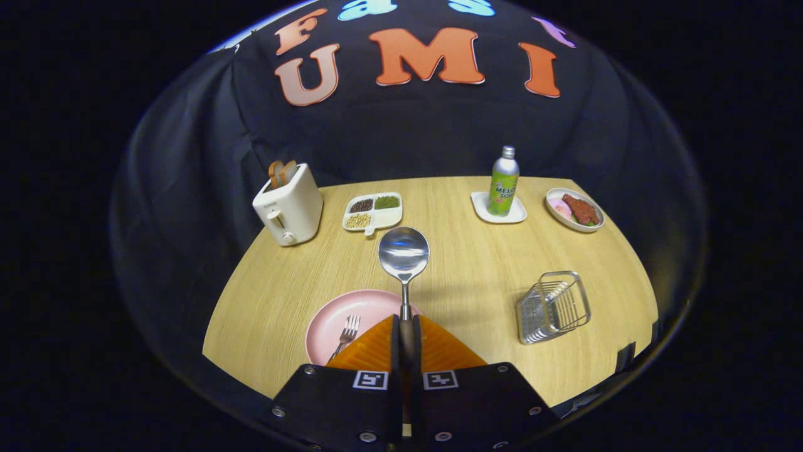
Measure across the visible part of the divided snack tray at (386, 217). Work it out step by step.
Real size ≈ 16.3 cm
Opposite edges: (343, 218), (402, 210)
Size in pixels = √((402 - 343)² + (218 - 210)²) = 60 px
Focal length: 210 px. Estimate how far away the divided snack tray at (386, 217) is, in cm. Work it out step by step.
Distance = focal length · real size / size in pixels = 210 · 16.3 / 60 = 57.0 cm
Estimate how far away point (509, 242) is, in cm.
42.8
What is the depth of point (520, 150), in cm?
62.9
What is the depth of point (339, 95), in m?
0.541
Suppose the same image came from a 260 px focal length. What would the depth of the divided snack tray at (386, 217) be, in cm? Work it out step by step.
Distance = focal length · real size / size in pixels = 260 · 16.3 / 60 = 70.6 cm
